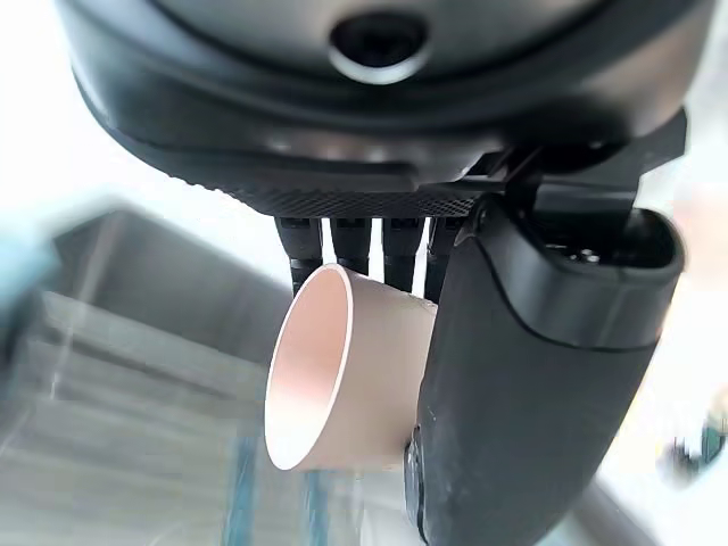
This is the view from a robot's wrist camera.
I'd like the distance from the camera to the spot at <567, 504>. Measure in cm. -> 7.4
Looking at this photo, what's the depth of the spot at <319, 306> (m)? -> 0.150
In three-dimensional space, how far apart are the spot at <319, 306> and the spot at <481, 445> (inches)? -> 3.8
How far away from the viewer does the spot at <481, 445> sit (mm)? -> 71
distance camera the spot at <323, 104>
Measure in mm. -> 47
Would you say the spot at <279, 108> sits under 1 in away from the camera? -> no
